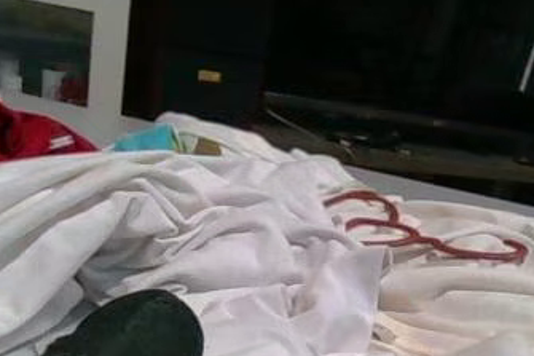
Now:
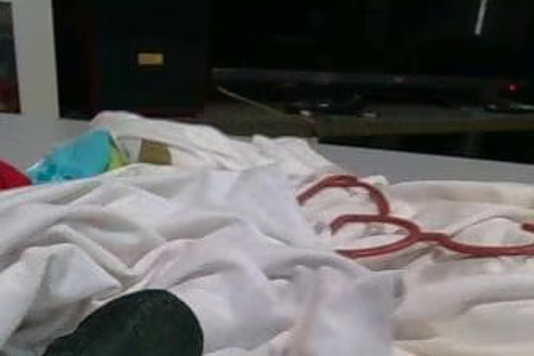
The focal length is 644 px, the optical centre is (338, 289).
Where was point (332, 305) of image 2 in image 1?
[334, 266]
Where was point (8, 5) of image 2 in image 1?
[91, 14]
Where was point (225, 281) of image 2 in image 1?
[256, 238]
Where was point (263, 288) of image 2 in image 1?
[284, 249]
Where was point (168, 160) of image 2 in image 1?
[218, 154]
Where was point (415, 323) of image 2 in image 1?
[400, 298]
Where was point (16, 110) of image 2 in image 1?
[84, 105]
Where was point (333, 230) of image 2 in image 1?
[348, 227]
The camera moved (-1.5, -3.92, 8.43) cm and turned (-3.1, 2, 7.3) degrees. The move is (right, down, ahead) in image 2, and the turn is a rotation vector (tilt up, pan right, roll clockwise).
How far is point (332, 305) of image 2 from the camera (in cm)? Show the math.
Same point in image 1: (334, 266)
Lens distortion: small
With the camera's turn undone = (334, 266) rotated by (3.1, -2, -7.3) degrees = (306, 233)
Shift in y = 233 − 305 = -72 px
Pixels from centre = 233 − 289 = -56 px
Depth = (focal length × move down − pixels from centre × move ahead) ÷ shift = (644 × (-3.92) − (-56) × 8.43) ÷ (-72) = (-2524.48 − (-472.08)) ÷ (-72) = -2052.4 ÷ (-72) = 28.5 cm
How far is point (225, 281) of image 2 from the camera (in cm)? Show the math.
Same point in image 1: (256, 238)
Lens distortion: small
With the camera's turn undone = (256, 238) rotated by (3.1, -2, -7.3) degrees = (224, 215)
Shift in y = 215 − 281 = -66 px
Pixels from centre = 215 − 289 = -74 px
Depth = (focal length × move down − pixels from centre × move ahead) ÷ shift = (644 × (-3.92) − (-74) × 8.43) ÷ (-66) = (-2524.48 − (-623.82)) ÷ (-66) = -1900.66 ÷ (-66) = 28.8 cm
